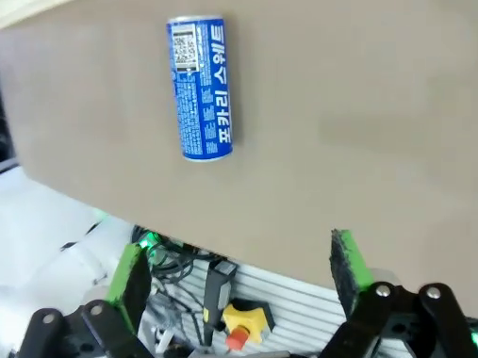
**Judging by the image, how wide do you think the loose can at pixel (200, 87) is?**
2.1 in

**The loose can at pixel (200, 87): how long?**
5.4 in

